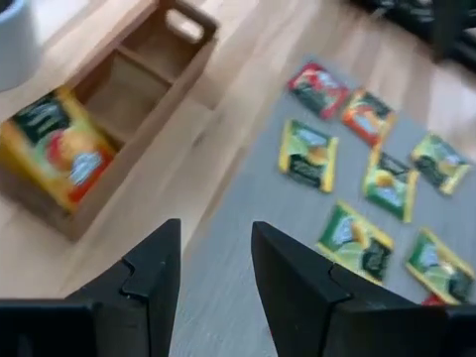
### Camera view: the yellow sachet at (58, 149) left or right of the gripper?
left

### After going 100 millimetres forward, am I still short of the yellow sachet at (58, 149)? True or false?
true

